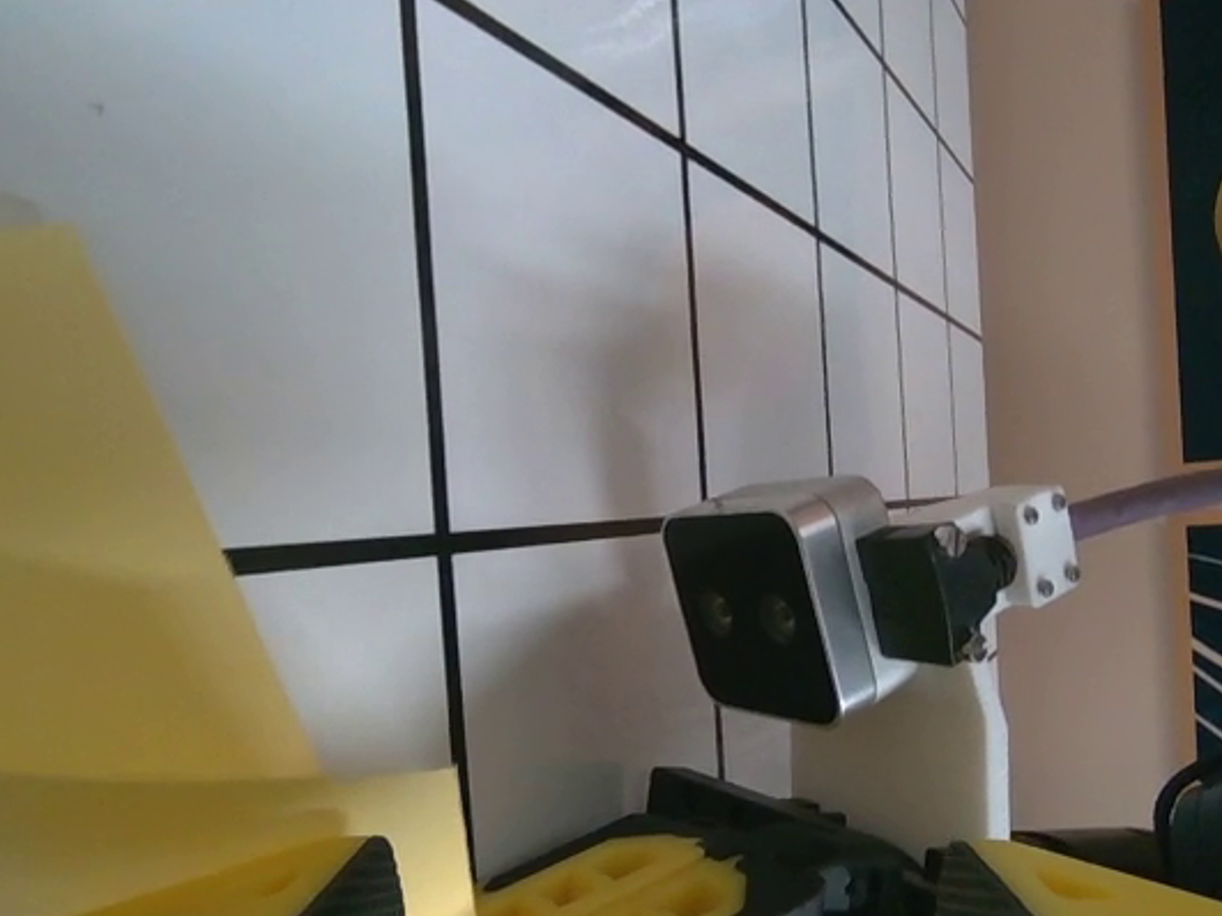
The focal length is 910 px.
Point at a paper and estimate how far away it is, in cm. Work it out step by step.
Location: (90, 634)
Edges: (120, 332), (120, 776)
Size in pixels = 776 - 332 = 444 px
Real size ≈ 5.5 cm
Distance from the camera = focal length × real size / size in pixels = 910 × 5.5 / 444 = 11.3 cm
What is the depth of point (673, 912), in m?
0.145
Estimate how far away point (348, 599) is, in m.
0.143
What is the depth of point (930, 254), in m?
0.475
